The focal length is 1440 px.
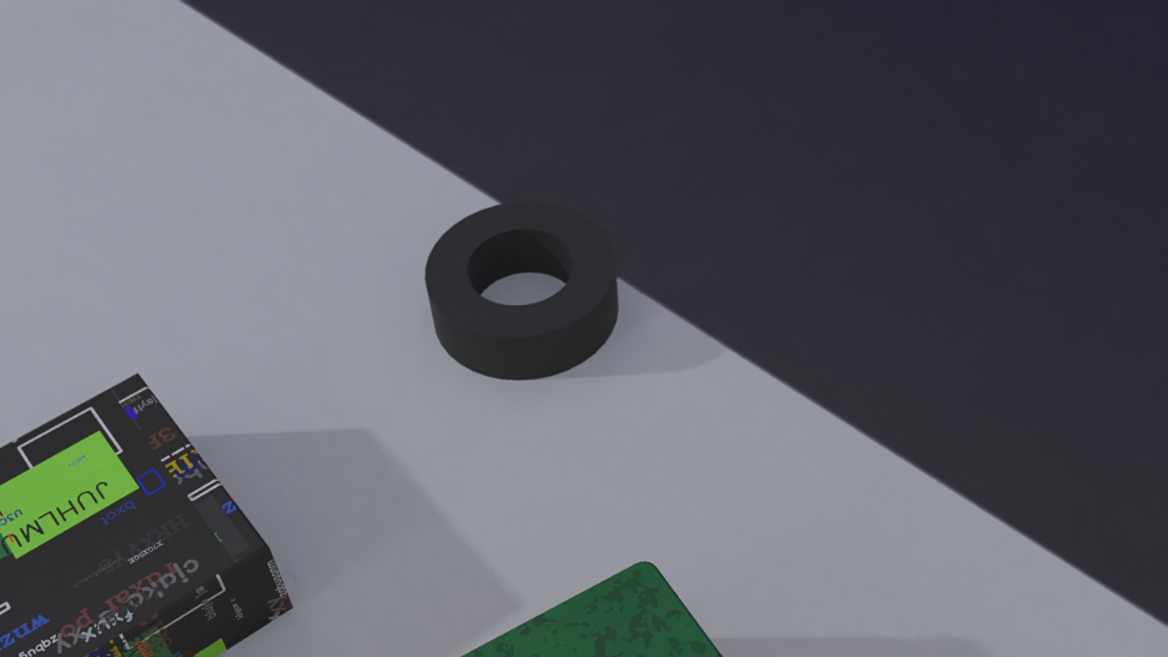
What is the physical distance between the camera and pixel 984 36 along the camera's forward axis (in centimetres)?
188.5

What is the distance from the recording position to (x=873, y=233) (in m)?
1.652

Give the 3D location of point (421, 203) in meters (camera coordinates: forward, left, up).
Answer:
(0.480, 0.054, 0.042)

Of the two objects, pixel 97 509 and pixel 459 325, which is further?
pixel 459 325

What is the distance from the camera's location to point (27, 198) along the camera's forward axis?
0.494 meters

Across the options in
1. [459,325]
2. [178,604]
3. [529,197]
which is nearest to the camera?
[178,604]

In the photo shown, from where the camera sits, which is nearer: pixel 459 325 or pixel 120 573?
pixel 120 573

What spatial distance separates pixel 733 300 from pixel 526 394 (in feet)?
3.899

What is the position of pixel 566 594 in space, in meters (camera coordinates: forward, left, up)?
(0.375, 0.004, -0.069)

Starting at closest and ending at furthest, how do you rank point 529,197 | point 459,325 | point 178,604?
1. point 178,604
2. point 459,325
3. point 529,197

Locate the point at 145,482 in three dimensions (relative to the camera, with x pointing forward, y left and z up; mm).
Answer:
(371, 113, -40)

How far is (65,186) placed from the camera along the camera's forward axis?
49.7cm

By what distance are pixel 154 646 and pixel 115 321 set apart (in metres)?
0.136

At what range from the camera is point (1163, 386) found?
1477 mm

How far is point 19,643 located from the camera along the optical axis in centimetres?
34.1

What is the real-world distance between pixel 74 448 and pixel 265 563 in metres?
0.065

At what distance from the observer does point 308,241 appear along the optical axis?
0.471 meters

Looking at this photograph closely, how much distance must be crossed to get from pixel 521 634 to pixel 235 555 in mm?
78

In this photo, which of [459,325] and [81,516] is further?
[459,325]

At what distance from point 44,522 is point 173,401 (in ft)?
0.232

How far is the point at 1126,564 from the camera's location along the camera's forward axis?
4.391ft

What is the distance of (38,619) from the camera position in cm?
34.5

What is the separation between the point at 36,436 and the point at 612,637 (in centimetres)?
16.8
